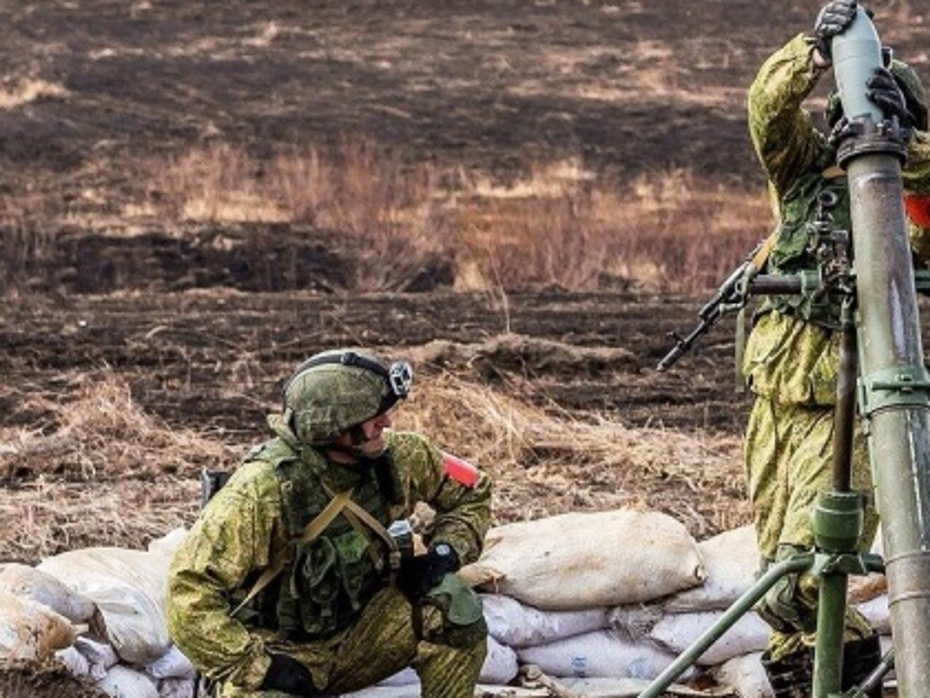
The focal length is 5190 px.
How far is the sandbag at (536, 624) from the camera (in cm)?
1496.1
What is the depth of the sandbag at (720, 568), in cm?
1507.8
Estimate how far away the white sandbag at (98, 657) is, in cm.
1332.0
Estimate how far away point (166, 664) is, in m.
13.85
